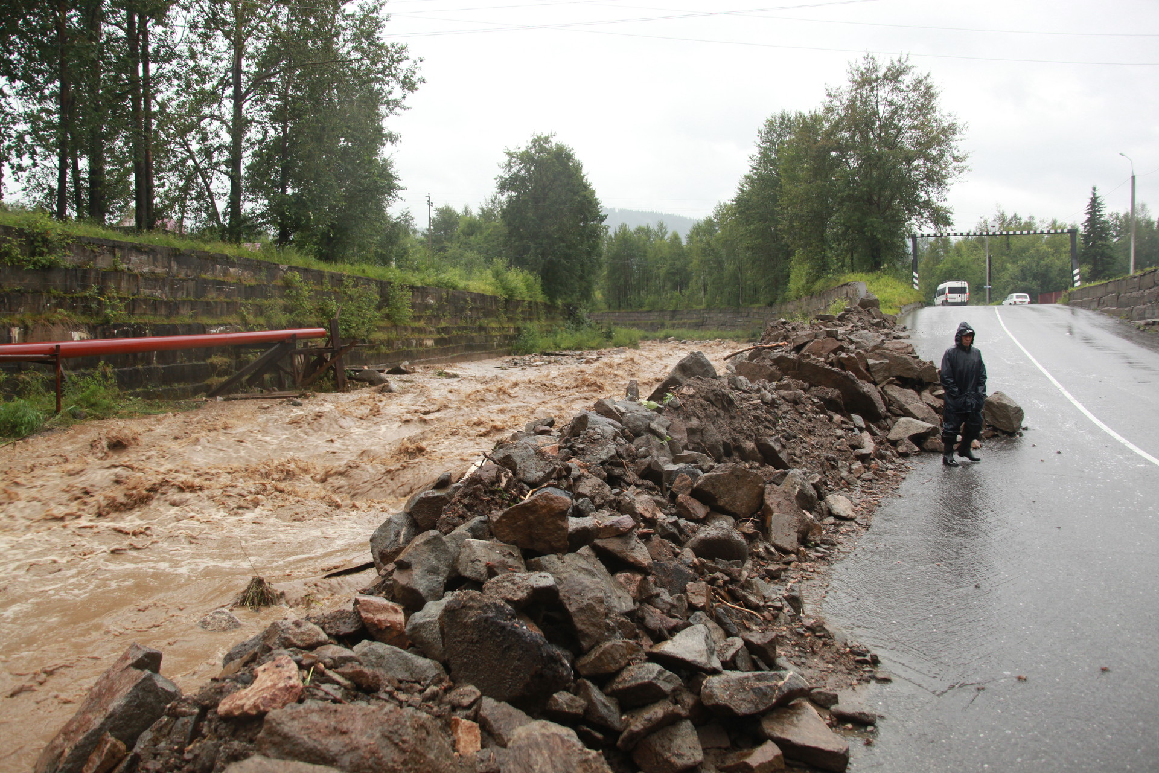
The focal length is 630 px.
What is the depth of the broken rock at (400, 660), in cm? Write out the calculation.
Edges: (353, 647), (445, 679)
True size ≈ 40.3 cm
Size in the image = sqrt((445 - 353)^2 + (679 - 647)^2) = 97 px
Depth = focal length * true size / size in the image = 630 * 40.3 / 97 = 261.7 cm
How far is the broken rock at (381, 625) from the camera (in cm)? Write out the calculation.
Edges: (354, 608), (402, 608)
True size ≈ 21.7 cm
Size in the image = 402 - 354 = 48 px
Depth = focal length * true size / size in the image = 630 * 21.7 / 48 = 284.8 cm
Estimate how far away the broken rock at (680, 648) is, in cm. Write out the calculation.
Edges: (647, 653), (716, 653)
True size ≈ 32.9 cm
Size in the image = 716 - 647 = 69 px
Depth = focal length * true size / size in the image = 630 * 32.9 / 69 = 300.4 cm
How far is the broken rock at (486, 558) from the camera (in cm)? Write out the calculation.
Edges: (456, 560), (524, 562)
True size ≈ 35.9 cm
Size in the image = sqrt((524 - 456)^2 + (562 - 560)^2) = 68 px
Depth = focal length * true size / size in the image = 630 * 35.9 / 68 = 332.6 cm
